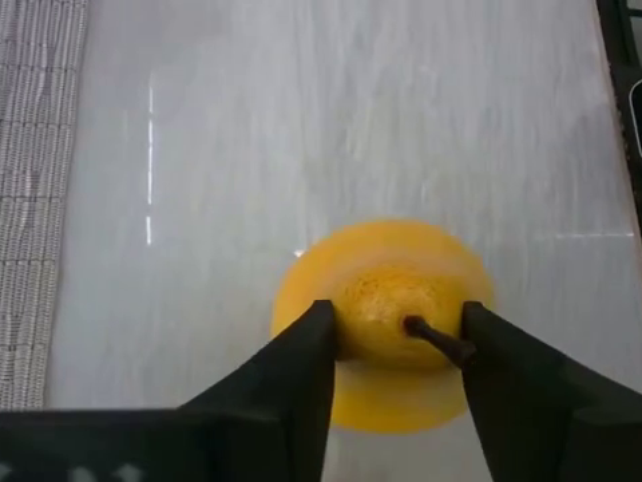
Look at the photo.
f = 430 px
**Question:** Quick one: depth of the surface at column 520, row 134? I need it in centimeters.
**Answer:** approx. 20 cm

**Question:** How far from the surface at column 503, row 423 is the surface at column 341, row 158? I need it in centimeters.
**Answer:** approx. 13 cm

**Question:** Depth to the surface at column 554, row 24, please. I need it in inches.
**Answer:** approx. 8 in

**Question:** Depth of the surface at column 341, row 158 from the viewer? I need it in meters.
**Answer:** approx. 0.19 m

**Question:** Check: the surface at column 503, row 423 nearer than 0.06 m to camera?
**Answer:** no

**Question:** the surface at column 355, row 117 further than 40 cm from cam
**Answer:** no

